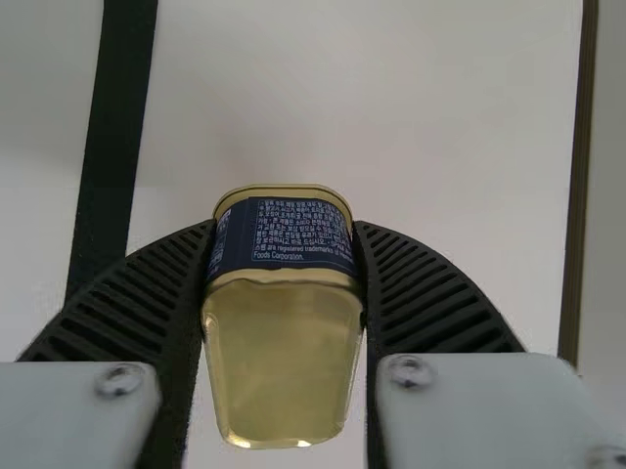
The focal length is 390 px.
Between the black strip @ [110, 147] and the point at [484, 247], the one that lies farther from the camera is the point at [484, 247].
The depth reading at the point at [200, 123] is 0.202 m.
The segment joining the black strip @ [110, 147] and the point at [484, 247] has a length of 0.230 m.
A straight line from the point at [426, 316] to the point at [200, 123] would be 0.166 m long.
